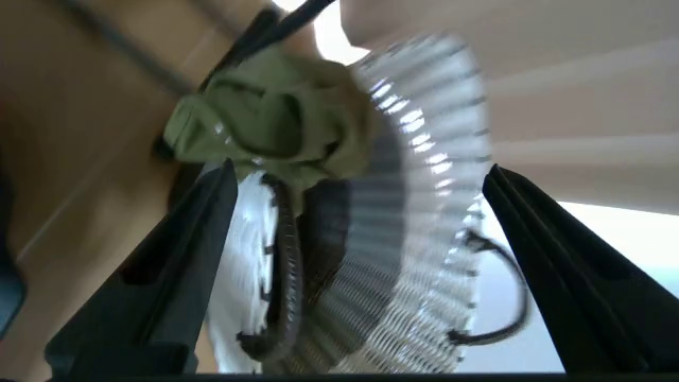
The range from the camera to the spot at pixel (55, 65) is 53.3 centimetres.
The camera sees the spot at pixel (85, 67) at a depth of 55.3 centimetres.
A straight line from the spot at pixel (103, 206) to the spot at pixel (140, 143) would be 12.8 centimetres long.
The direct distance between the spot at pixel (57, 49) and the spot at pixel (68, 170) works out to 19.1 centimetres.
The distance between the camera and the spot at pixel (140, 143) comes out to 61.2 centimetres.
The actual distance between the spot at pixel (85, 67) and the spot at pixel (131, 167) is close to 17.4 centimetres.
Looking through the camera, the spot at pixel (131, 167) is about 61.1 centimetres away.
